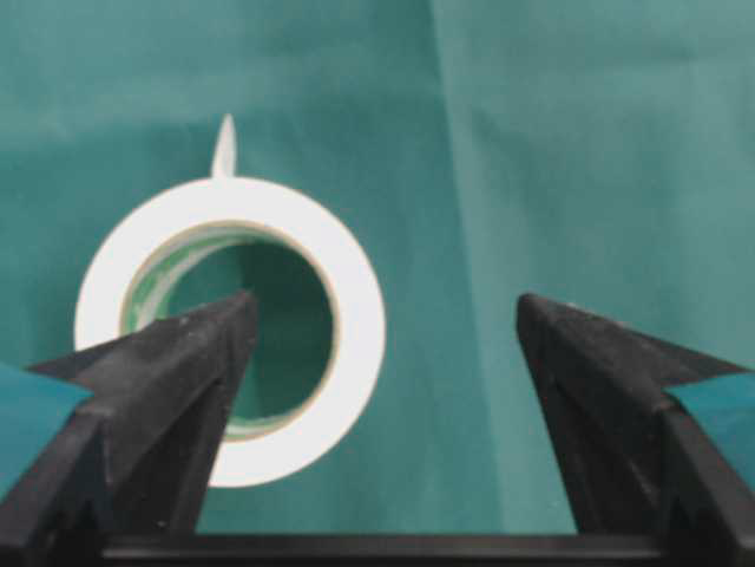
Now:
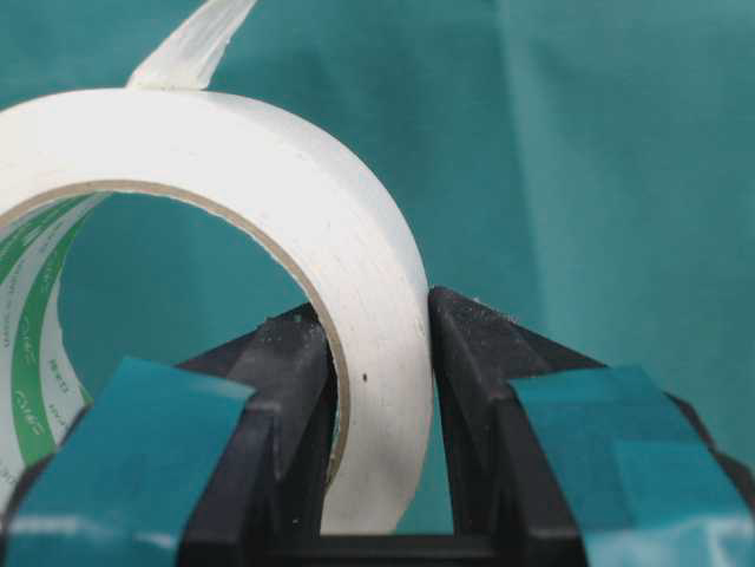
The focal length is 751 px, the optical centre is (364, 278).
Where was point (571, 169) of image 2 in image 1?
[509, 222]
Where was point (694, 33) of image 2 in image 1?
[612, 109]
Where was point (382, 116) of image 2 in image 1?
[337, 170]
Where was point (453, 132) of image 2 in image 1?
[401, 187]
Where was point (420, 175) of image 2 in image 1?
[370, 224]
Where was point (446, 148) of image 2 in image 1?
[395, 200]
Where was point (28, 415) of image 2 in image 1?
out of view
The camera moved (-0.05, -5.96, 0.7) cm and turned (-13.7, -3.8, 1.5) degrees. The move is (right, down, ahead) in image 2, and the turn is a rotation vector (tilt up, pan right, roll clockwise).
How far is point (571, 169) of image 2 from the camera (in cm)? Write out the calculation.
In image 1: (509, 222)
Lens distortion: small
With the camera's turn undone = (509, 222) rotated by (13.7, 3.8, -1.5) degrees = (566, 27)
Parallax in y = 27 - 169 = -142 px
Pixels from centre = 27 - 278 = -251 px
Depth = (focal length * move down - pixels from centre * move ahead) / parallax = (751 * (-5.96) - (-251) * 0.7) / (-142) = (-4475.96 - (-175.7)) / (-142) = -4300.26 / (-142) = 30.3 cm
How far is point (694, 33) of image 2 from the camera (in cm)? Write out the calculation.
In image 1: (612, 109)
Lens distortion: small
With the camera's turn undone = (612, 109) rotated by (13.7, 3.8, -1.5) degrees = (687, -110)
Parallax in y = -110 - 33 = -143 px
Pixels from centre = -110 - 278 = -388 px
Depth = (focal length * move down - pixels from centre * move ahead) / parallax = (751 * (-5.96) - (-388) * 0.7) / (-143) = (-4475.96 - (-271.6)) / (-143) = -4204.36 / (-143) = 29.4 cm
